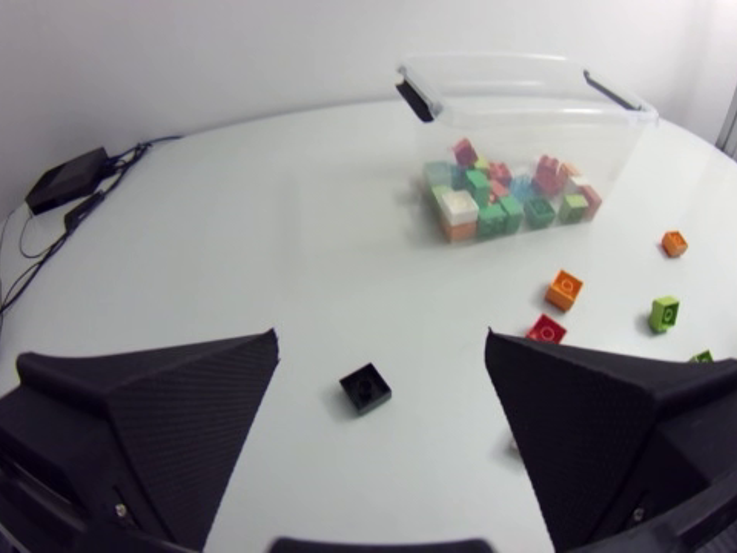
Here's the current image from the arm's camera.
Query: What's the camera's distance to the black brick @ (366, 389)? Measure in cm. Number only.
Result: 28
Query: depth from camera for the spot at pixel (614, 258)
Measure in cm. Number only.
Result: 36
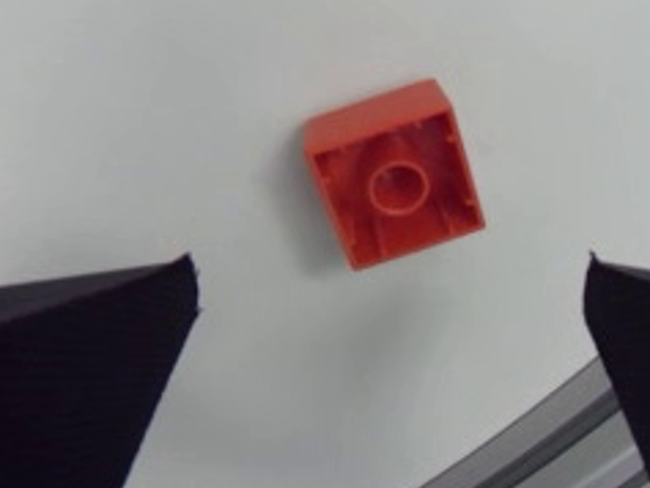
Query: What's the camera's distance to the spot at pixel (503, 185)? Measure in cm. Number only.
Result: 16
Query: depth from camera for the red-orange brick @ (396, 176)
Measure in cm. Number only.
Result: 14
